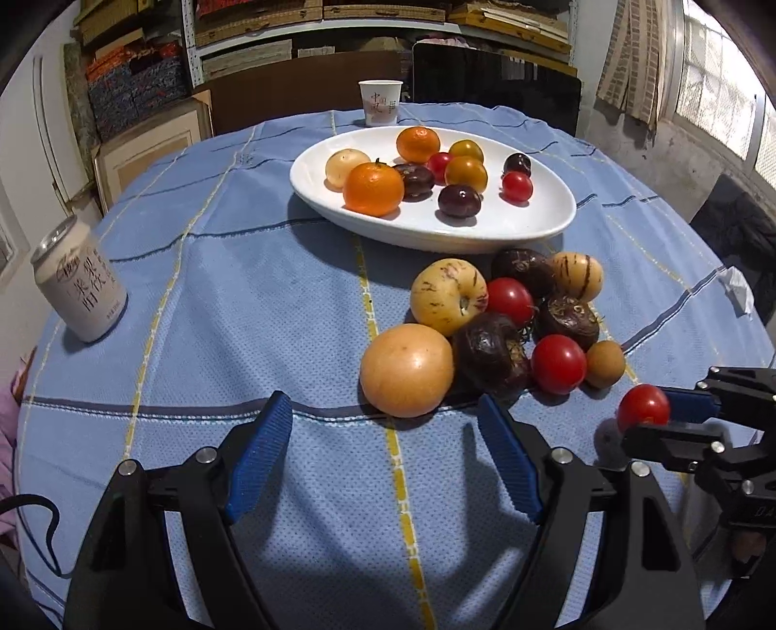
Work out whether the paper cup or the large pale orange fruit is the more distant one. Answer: the paper cup
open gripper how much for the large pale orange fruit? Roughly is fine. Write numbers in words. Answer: forty-one millimetres
